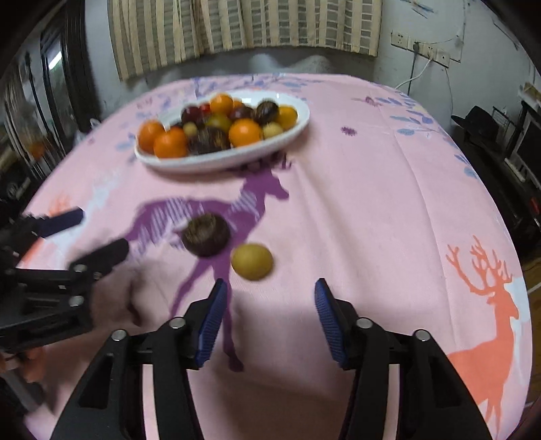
Reading the picture downward from its upper edge, which comes last, the dark round fruit at (207, 234) or the wrinkled dark fruit at (267, 109)? the dark round fruit
If you spun the picture half a turn, which of the wrinkled dark fruit at (267, 109) or the small yellow fruit at (252, 260) would sit lower in the frame? the wrinkled dark fruit
